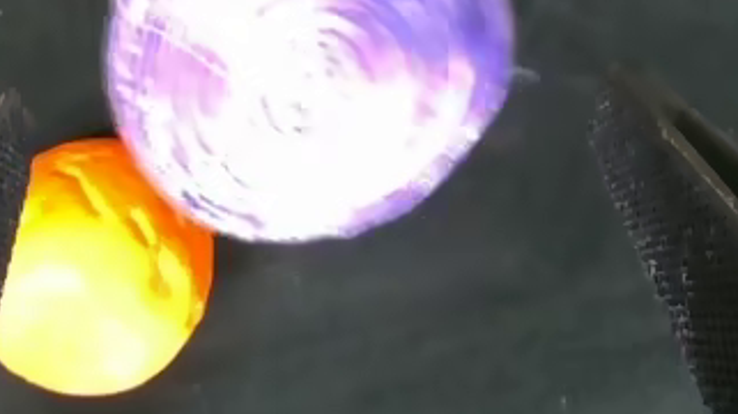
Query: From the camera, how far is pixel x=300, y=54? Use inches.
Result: 4.1 inches
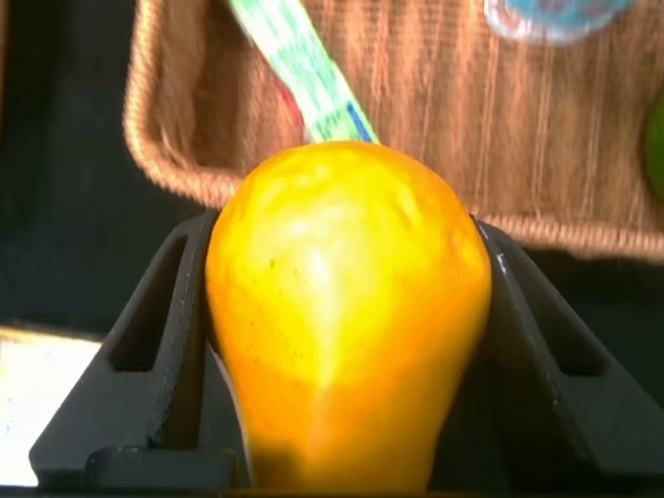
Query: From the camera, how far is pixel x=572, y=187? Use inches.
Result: 9.4 inches
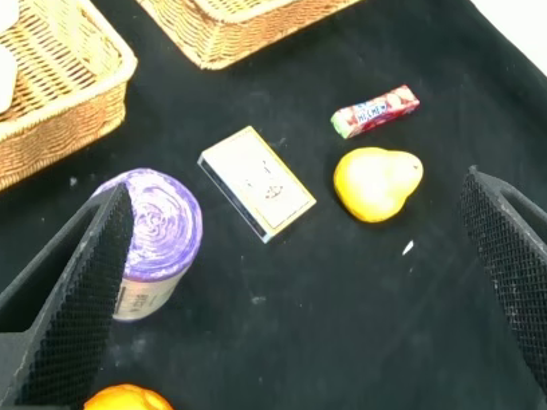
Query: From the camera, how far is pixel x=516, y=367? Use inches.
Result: 16.8 inches
